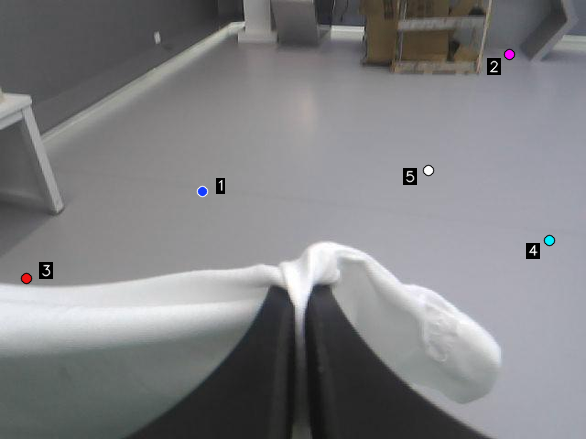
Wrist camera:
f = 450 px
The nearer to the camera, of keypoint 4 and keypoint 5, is keypoint 4.
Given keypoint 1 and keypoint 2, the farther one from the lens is keypoint 2.
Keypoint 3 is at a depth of 1.89 metres.
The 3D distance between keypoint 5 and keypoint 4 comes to 0.77 metres.
